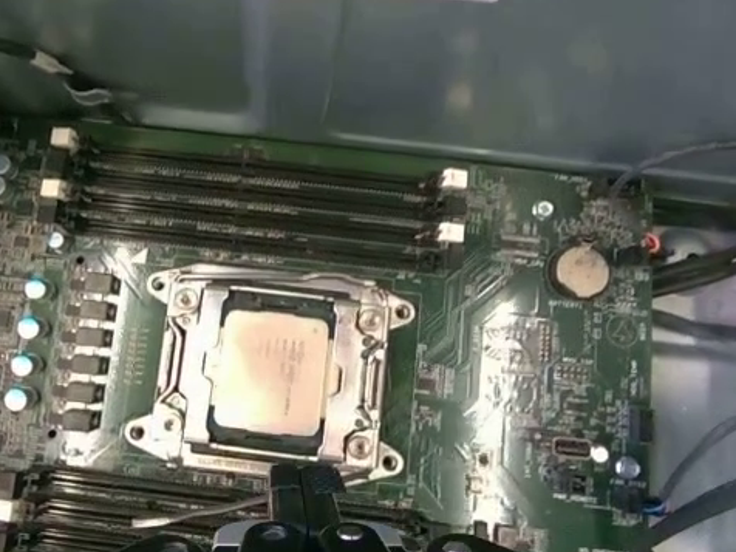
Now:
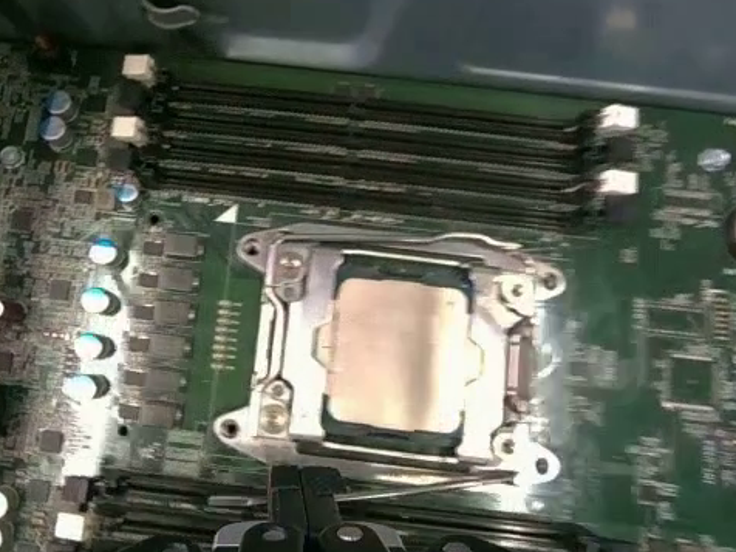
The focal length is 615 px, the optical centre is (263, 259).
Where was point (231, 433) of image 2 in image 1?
[138, 436]
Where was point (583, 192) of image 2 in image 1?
[426, 239]
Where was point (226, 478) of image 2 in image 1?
[134, 472]
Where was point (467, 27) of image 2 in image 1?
[324, 108]
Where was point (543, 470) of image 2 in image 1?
[390, 467]
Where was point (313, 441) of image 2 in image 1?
[202, 442]
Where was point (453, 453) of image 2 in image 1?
[315, 453]
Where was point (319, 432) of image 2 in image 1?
[206, 435]
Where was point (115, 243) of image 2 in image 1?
[45, 280]
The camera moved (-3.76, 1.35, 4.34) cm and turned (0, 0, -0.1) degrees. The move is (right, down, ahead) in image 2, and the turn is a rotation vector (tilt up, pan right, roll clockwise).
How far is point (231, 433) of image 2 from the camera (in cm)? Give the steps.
Match in image 1: (138, 436)
Lens distortion: small
Without the rotation = (138, 436) rotated by (0, 0, 0.1) degrees = (138, 436)
Shift in x = 138 - 231 = -93 px
Pixels from centre = 138 - 263 = -125 px
Depth = (focal length * move right - pixels from centre * move ahead) / shift = (615 * (-3.76) - (-125) * 4.34) / (-93) = (-2312.4 - (-542.5)) / (-93) = -1769.9 / (-93) = 19.0 cm
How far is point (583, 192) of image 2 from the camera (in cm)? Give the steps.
Match in image 1: (426, 239)
Lens distortion: small
Without the rotation = (426, 239) rotated by (0, 0, 0.1) degrees = (426, 239)
Shift in x = 426 - 583 = -157 px
Pixels from centre = 426 - 263 = 163 px
Depth = (focal length * move right - pixels from centre * move ahead) / shift = (615 * (-3.76) - 163 * 4.34) / (-157) = (-2312.4 - 707.42) / (-157) = -3019.82 / (-157) = 19.2 cm
